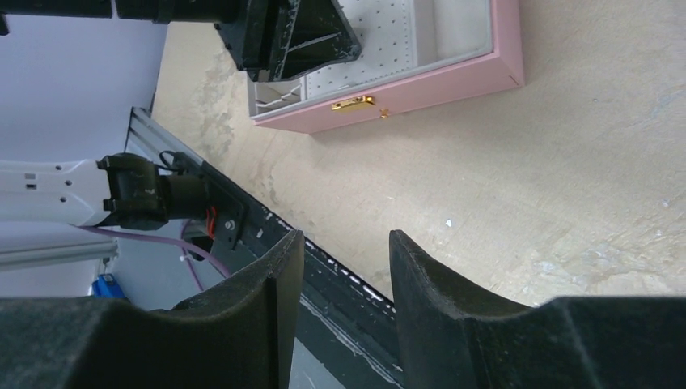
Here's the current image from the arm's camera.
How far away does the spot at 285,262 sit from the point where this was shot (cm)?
10.5 centimeters
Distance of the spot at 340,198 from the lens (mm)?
379 millimeters
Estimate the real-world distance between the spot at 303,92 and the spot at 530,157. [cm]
18.9 centimeters
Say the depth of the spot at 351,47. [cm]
25.4 centimeters
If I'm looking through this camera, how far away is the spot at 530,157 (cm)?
26.6 centimeters
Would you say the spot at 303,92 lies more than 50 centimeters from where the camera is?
no
